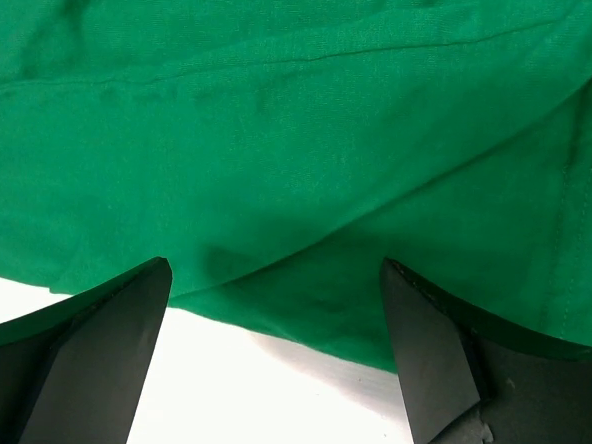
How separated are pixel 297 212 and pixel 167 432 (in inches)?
7.19

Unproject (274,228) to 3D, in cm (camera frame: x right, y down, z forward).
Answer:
(-0.9, 0.3, 16.9)

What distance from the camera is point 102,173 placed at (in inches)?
7.68

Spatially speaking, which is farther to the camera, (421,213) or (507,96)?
(421,213)

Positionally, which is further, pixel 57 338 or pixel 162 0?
pixel 162 0

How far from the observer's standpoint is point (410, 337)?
0.114 m

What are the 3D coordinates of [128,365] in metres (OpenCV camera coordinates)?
(-0.048, 0.041, 0.111)

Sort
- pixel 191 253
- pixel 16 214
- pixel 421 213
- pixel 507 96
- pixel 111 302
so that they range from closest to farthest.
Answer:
pixel 111 302 → pixel 507 96 → pixel 421 213 → pixel 191 253 → pixel 16 214

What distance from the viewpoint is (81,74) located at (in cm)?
18.0

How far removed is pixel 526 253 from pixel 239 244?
0.374 ft

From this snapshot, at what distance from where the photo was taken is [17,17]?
18.3 centimetres

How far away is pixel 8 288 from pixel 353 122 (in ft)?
0.855

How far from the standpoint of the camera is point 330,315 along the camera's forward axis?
172 mm

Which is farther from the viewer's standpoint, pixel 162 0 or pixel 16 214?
pixel 16 214

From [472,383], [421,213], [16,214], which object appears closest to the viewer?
[472,383]

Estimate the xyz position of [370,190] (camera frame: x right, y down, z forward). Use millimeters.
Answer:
(28, -12, 149)

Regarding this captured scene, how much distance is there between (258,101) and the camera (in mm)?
154

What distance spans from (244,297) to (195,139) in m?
0.076

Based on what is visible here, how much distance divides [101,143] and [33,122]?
4.6cm

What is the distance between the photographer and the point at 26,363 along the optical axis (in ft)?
0.224

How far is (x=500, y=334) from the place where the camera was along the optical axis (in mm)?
78

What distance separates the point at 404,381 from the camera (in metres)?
0.120

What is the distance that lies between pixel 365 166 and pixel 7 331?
0.384 ft
